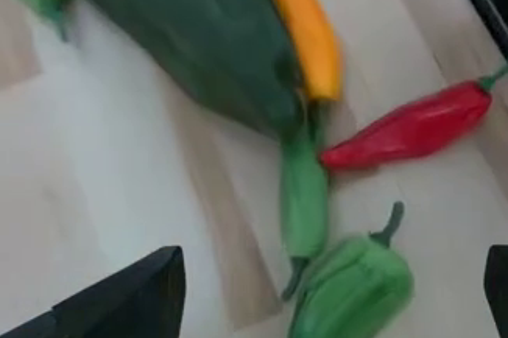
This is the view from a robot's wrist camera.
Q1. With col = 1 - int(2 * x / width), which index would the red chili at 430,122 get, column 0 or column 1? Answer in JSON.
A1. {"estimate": "column 0"}

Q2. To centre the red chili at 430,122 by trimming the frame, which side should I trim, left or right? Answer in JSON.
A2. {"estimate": "left"}

